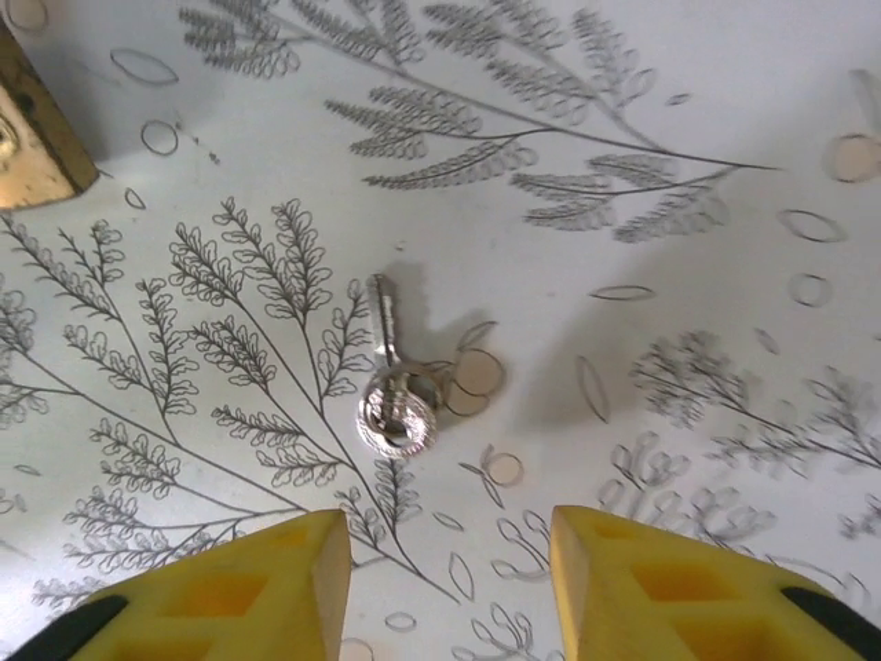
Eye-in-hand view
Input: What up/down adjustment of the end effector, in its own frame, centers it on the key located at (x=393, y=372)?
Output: 2.2 centimeters up
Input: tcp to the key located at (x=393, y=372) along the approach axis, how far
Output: 1.8 centimeters
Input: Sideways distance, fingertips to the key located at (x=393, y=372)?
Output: 1.1 centimeters left
